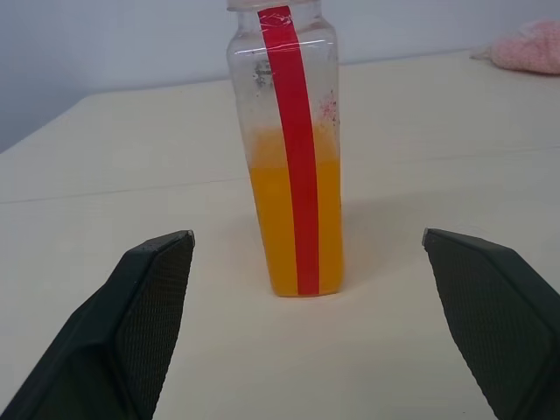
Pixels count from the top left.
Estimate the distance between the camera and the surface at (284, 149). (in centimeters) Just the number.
15.4
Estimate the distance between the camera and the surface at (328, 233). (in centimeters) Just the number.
17.5
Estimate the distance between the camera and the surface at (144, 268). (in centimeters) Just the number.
7.0
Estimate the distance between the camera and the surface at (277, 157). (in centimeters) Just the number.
15.6
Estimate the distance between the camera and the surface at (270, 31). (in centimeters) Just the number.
13.6
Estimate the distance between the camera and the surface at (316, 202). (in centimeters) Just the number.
16.7
